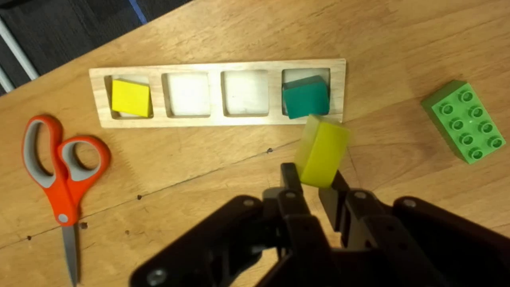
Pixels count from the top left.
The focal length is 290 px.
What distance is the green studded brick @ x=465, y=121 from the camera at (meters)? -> Roughly 0.232 m.
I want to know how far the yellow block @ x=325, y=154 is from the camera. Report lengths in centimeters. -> 14.9 cm or so.
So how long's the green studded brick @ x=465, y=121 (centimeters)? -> About 6.7 cm.
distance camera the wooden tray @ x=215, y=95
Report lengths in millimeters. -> The depth is 249 mm.
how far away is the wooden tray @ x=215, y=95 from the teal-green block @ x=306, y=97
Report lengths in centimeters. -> Close to 7.8 cm.
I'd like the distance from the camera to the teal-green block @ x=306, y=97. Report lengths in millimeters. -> It's about 219 mm away.
